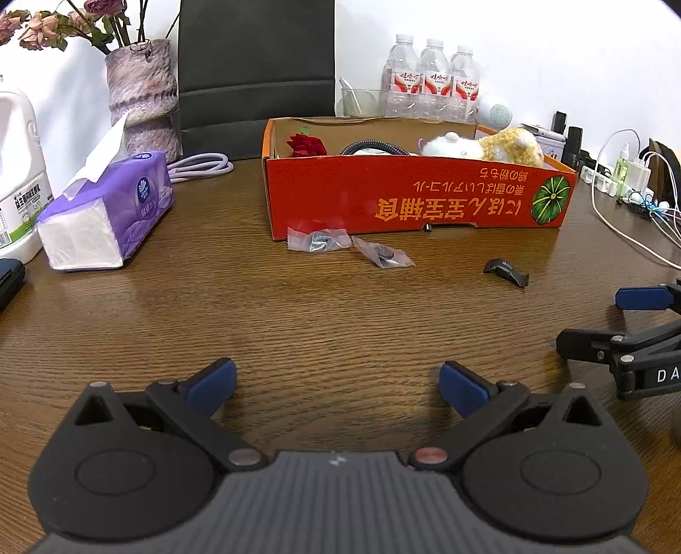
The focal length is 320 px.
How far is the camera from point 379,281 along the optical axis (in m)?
0.221

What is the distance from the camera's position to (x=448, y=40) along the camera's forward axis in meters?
0.474

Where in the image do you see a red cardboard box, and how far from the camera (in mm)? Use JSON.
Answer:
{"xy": [409, 200], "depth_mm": 255}

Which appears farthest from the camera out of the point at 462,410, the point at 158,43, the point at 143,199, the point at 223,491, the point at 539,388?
the point at 158,43

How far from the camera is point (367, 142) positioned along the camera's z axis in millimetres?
280

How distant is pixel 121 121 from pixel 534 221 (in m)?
0.452

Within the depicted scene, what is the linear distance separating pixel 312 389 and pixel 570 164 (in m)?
0.760

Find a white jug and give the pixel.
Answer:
(17, 171)

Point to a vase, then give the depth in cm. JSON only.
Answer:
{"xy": [143, 94], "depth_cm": 37.6}

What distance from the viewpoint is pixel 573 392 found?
7.3 cm

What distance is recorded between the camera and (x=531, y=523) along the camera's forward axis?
35mm

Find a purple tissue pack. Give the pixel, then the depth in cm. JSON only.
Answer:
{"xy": [107, 213], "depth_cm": 19.7}

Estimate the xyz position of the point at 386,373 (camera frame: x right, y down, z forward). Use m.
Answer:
(0.025, 0.045, 0.160)

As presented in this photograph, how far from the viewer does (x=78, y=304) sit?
0.632 feet

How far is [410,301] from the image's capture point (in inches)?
8.04

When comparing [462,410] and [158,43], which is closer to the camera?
[462,410]

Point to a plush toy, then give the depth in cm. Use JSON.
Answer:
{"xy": [485, 145], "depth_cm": 30.4}

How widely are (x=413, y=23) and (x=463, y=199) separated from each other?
1.553ft

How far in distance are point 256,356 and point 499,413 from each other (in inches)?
5.06

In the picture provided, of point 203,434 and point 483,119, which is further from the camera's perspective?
point 483,119

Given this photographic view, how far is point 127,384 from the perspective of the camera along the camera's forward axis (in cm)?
14.4

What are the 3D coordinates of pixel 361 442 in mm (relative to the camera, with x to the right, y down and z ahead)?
(10, 69, 129)

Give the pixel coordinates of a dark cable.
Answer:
(374,142)
